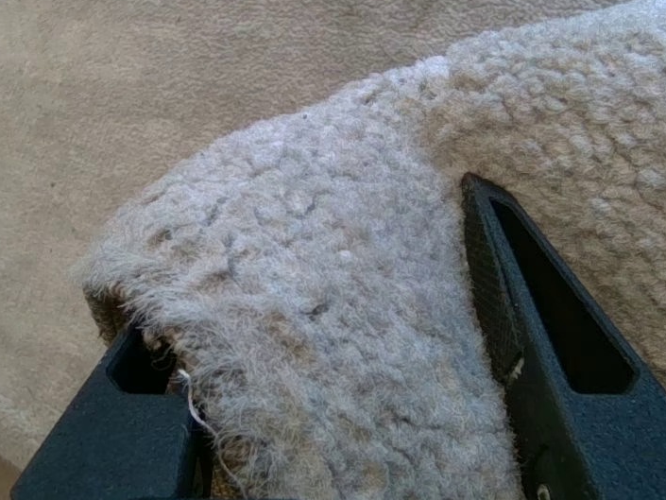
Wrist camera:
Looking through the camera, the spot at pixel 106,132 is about 51 cm away.
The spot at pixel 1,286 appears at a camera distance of 54 cm.
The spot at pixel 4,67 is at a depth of 61 cm.
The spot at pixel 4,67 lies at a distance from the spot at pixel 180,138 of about 28 cm.
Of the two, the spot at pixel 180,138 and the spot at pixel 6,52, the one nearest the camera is the spot at pixel 180,138.
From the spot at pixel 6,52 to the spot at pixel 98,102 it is 17 cm.
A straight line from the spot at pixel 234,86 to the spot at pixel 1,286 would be 29 cm long.
